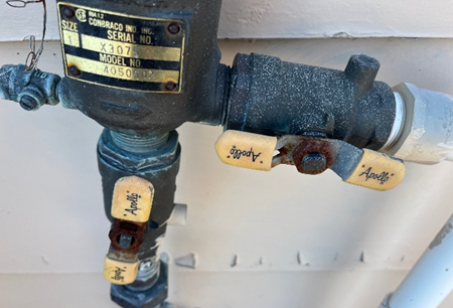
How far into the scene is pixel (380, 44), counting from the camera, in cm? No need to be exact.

Roughly 40 cm from the viewpoint.

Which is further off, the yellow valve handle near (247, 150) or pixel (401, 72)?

Pixel (401, 72), I'd say.

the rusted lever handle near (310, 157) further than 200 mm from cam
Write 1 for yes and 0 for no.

1

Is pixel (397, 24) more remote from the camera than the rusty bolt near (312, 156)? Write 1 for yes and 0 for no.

1

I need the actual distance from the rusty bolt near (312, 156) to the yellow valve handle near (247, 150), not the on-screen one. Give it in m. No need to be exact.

About 0.03 m, straight-line.

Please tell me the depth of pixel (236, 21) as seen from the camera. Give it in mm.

The camera is 382 mm from pixel (236, 21).

